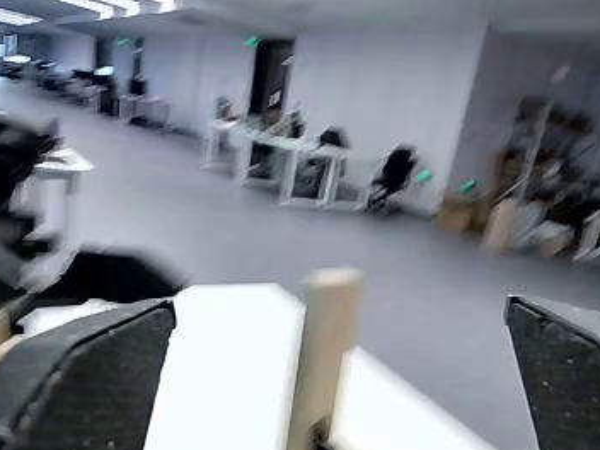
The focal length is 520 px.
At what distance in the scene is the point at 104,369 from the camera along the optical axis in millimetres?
75

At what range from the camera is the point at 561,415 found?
74 mm

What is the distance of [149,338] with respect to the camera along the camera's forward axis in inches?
3.56

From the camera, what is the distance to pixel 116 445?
77mm

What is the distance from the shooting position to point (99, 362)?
0.07 m

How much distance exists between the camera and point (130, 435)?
8.2 cm

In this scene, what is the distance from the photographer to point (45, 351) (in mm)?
69

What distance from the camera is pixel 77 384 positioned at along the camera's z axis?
6.8 centimetres
